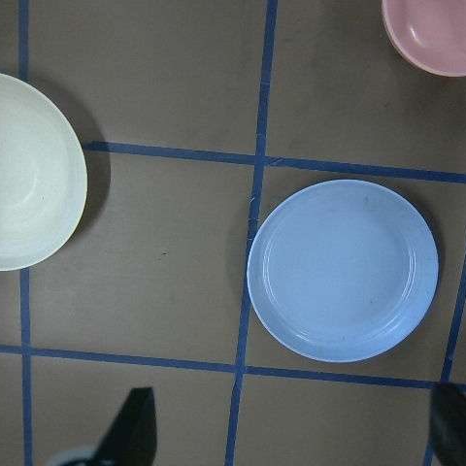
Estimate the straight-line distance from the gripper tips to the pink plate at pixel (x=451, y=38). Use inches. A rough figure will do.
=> 16 in.
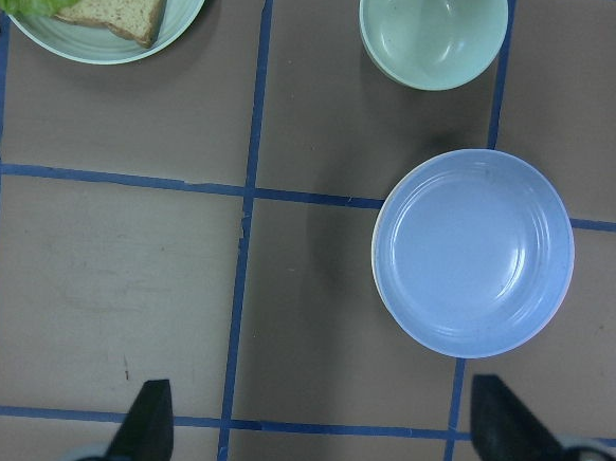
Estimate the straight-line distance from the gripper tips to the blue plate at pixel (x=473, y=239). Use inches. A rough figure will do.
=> 16 in.
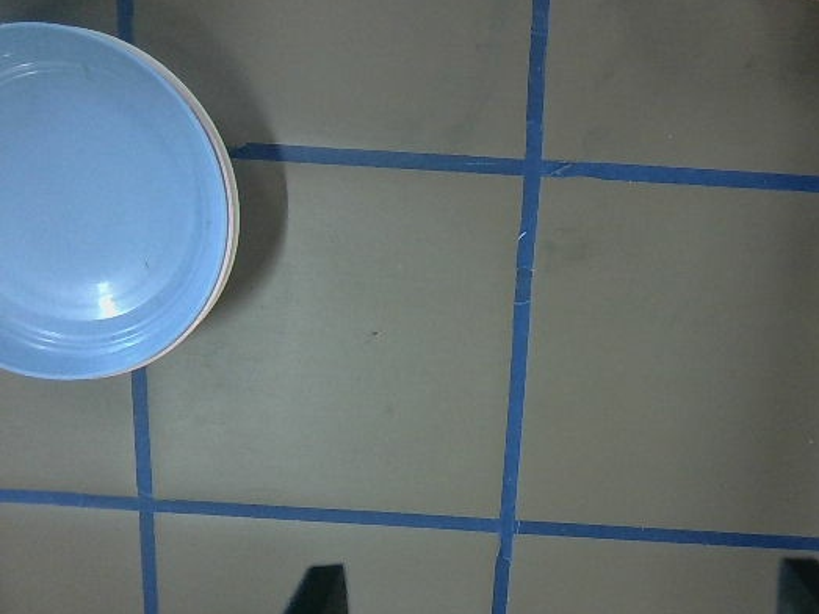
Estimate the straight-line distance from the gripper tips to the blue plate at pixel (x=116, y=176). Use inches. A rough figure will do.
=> 16 in.
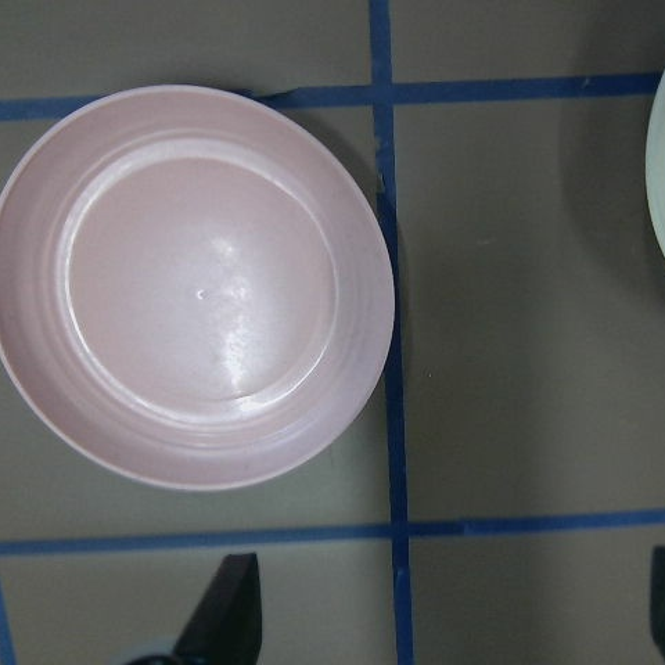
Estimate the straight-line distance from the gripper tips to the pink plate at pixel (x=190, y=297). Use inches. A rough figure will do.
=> 9 in.
